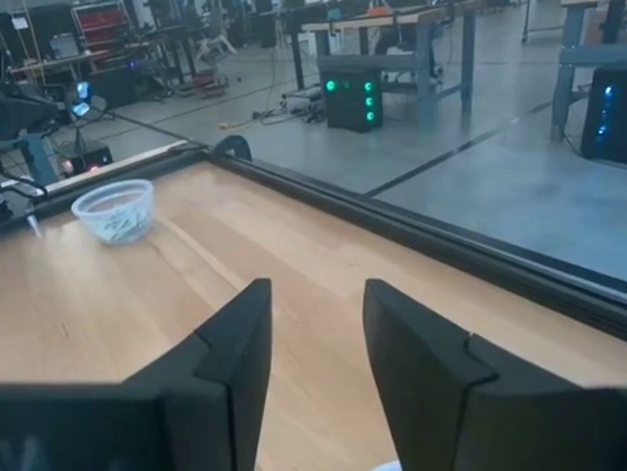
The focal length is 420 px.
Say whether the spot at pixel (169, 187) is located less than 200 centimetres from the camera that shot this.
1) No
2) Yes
2)
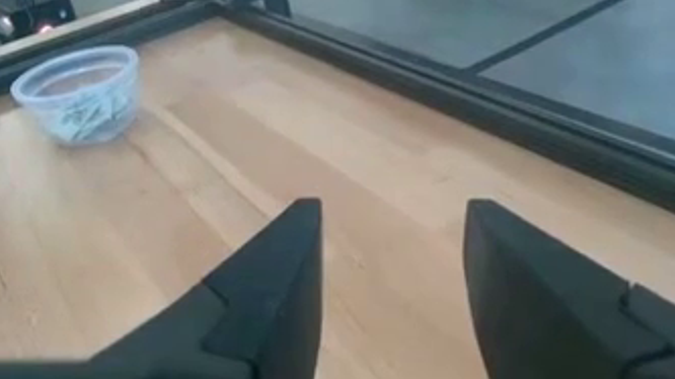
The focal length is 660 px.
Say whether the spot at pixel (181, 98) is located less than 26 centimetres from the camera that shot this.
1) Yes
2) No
2)
